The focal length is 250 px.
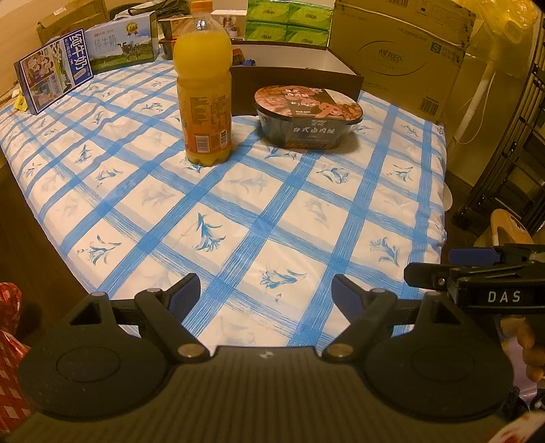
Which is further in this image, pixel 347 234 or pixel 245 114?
pixel 245 114

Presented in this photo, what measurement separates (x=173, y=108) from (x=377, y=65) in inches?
22.97

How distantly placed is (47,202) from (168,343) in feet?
1.550

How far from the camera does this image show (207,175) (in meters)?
0.412

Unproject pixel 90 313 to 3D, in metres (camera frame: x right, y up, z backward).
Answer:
(-0.066, -0.037, -0.073)

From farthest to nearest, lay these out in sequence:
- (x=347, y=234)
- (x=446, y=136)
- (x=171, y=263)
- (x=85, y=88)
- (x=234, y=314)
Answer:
(x=446, y=136) > (x=85, y=88) > (x=347, y=234) > (x=171, y=263) > (x=234, y=314)

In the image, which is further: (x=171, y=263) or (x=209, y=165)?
(x=209, y=165)

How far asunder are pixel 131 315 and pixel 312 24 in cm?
83.7

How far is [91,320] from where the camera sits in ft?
0.238

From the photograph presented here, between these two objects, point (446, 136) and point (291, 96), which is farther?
point (446, 136)

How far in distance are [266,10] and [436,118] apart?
61.9 centimetres

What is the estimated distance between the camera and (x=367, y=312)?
0.079m

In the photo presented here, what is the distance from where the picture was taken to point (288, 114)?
1.289ft

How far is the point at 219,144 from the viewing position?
0.407 meters

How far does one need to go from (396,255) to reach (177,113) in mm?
529

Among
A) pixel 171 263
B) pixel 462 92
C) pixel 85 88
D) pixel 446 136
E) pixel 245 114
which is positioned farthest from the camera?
pixel 446 136

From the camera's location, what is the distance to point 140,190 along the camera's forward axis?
0.378 m

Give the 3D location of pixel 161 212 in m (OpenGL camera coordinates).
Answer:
(-0.155, 0.004, -0.355)

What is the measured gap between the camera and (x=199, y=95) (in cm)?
32.9

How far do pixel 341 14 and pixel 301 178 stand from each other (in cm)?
55.6

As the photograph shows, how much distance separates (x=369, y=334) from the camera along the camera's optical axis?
0.217ft

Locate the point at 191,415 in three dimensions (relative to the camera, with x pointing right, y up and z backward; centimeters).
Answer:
(-1.5, -4.0, -3.8)

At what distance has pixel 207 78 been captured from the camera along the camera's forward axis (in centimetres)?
31.4
